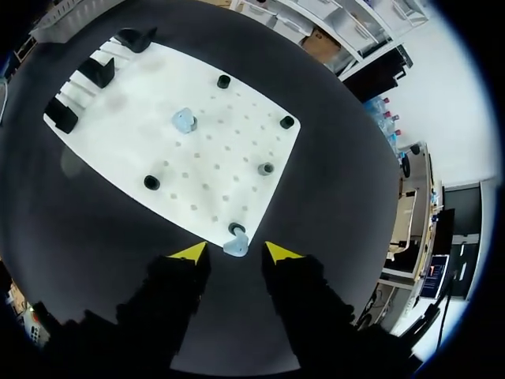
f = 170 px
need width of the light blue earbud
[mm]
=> around 19 mm
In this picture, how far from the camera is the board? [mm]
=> around 116 mm
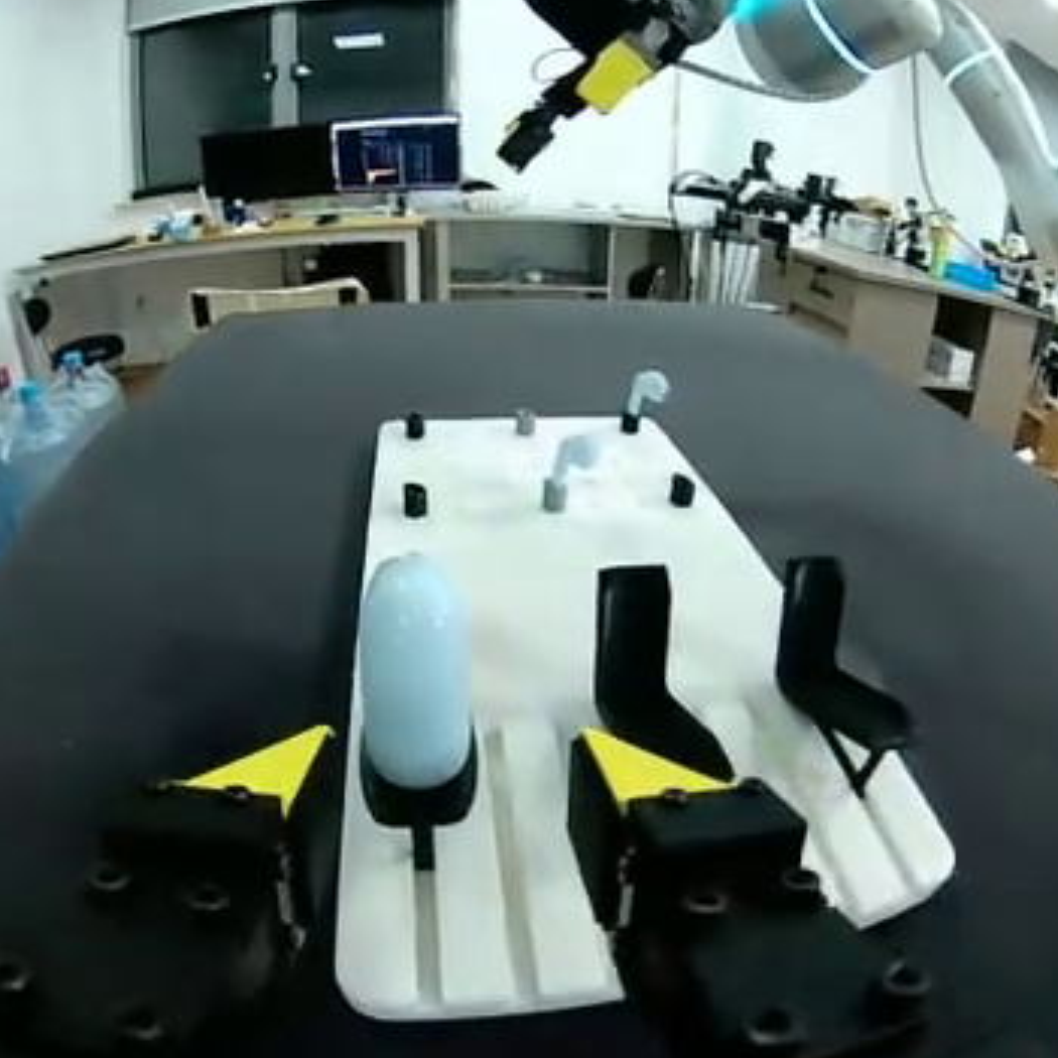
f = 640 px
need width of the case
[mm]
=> around 23 mm
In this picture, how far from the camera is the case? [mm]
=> around 125 mm
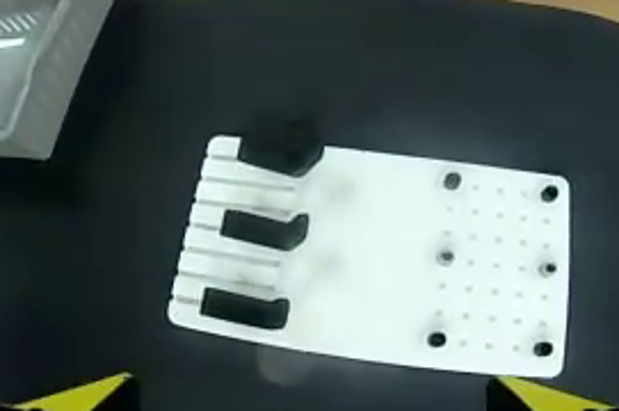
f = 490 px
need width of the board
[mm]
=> around 158 mm
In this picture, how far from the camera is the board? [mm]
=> around 337 mm
